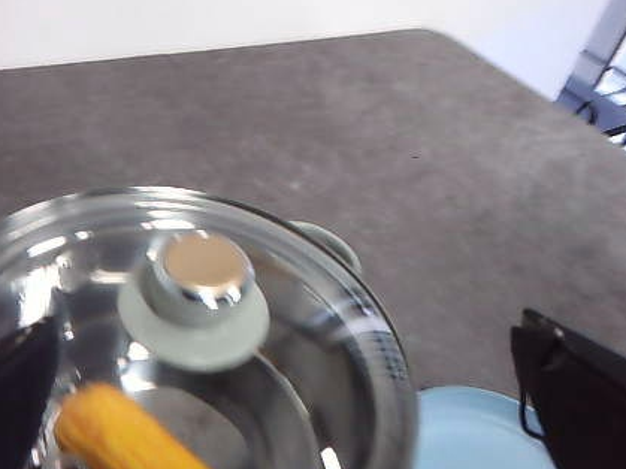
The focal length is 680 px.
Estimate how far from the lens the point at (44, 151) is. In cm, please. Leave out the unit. 63.0
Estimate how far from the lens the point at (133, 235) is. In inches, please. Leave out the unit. 15.8
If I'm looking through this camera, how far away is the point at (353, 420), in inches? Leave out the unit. 14.8
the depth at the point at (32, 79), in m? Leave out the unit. 0.715
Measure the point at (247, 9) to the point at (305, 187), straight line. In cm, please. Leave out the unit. 31.7
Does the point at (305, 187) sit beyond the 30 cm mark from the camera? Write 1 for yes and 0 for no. 1
